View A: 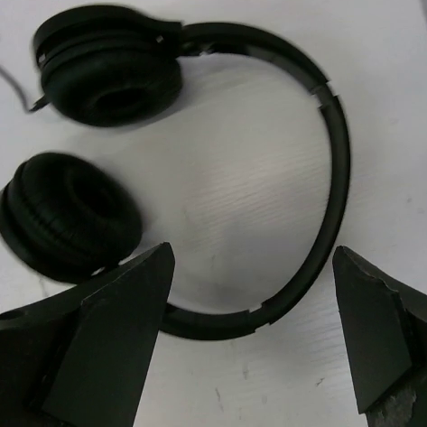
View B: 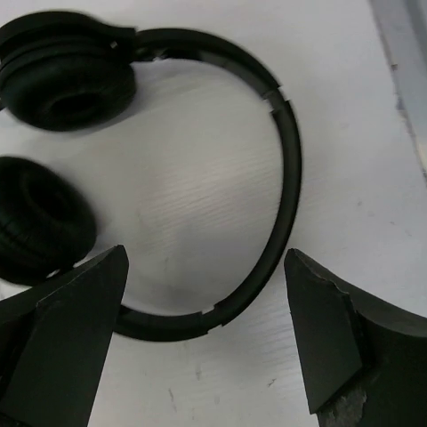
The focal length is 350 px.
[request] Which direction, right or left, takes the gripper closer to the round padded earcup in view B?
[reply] Left
